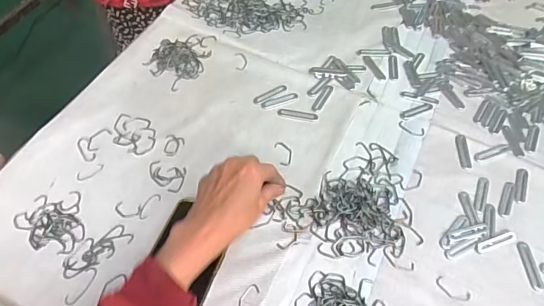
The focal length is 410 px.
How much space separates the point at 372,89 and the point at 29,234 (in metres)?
0.510

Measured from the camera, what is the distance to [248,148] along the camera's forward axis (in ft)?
1.861

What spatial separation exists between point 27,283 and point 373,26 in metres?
0.652

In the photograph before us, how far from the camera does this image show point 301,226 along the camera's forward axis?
50.2 cm

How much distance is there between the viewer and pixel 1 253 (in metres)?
0.457

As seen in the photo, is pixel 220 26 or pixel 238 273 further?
pixel 220 26

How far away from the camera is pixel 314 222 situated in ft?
1.661

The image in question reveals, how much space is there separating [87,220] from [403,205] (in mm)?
389

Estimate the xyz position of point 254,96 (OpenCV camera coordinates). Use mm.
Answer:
(-26, -85, 622)

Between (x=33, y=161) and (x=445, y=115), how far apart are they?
58.0cm

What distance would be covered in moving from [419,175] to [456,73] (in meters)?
0.229

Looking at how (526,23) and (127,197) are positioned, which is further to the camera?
(526,23)

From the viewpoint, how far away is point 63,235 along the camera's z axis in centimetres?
47.4

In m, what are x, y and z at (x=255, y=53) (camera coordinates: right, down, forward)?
(-0.027, -0.163, 0.677)

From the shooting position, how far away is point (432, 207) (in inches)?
20.96

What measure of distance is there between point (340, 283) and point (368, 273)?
38 millimetres

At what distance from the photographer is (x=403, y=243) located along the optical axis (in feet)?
1.638

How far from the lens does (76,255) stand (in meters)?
0.462

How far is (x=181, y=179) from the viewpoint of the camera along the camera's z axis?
528 mm

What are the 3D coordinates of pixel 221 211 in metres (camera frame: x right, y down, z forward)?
(-0.046, 0.053, 0.377)

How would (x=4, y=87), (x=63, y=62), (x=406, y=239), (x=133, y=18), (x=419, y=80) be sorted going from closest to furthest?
(x=406, y=239), (x=419, y=80), (x=133, y=18), (x=4, y=87), (x=63, y=62)

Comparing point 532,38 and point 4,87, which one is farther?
point 4,87

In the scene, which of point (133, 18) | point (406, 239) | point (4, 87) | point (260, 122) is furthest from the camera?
point (4, 87)
